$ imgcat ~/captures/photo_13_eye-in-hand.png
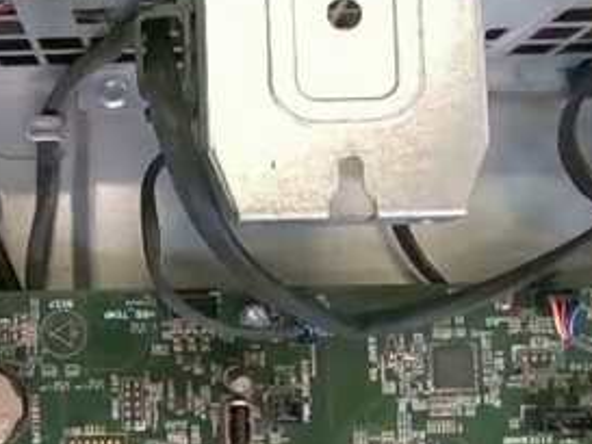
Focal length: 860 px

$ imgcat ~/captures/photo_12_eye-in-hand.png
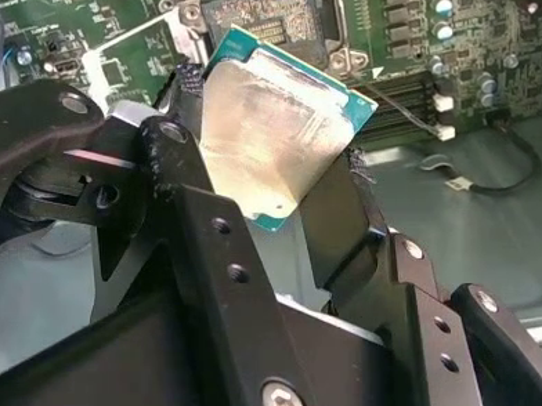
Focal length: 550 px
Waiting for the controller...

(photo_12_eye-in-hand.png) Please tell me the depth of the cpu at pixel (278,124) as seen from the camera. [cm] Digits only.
14.4
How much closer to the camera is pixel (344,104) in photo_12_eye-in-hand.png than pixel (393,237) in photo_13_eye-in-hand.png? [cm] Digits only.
10.7
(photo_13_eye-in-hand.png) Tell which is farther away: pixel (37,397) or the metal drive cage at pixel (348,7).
pixel (37,397)
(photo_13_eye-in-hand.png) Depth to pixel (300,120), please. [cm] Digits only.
15.2
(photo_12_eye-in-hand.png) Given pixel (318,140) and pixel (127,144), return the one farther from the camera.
pixel (318,140)
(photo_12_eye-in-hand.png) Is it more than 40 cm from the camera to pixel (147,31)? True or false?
false
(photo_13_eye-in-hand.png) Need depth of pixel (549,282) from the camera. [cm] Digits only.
23.8
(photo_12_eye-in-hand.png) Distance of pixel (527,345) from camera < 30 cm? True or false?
true
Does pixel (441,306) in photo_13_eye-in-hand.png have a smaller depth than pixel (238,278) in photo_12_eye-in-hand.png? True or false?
false
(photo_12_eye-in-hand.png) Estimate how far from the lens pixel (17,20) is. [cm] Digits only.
27.9
